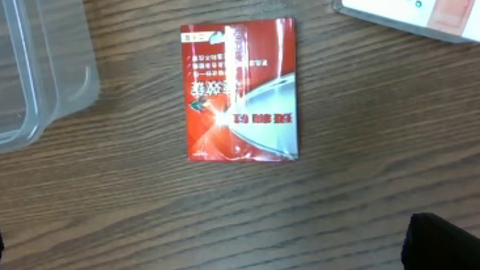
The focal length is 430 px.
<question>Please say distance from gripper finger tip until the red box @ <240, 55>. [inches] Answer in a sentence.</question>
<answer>The distance separating the red box @ <240, 55> from the fingertips is 6.8 inches.</answer>
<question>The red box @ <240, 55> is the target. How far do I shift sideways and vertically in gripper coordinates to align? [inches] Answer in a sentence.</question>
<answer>In gripper coordinates, pointing the fingers straight at the red box @ <240, 55> calls for a shift of 1.0 inches right and 0.9 inches down.</answer>
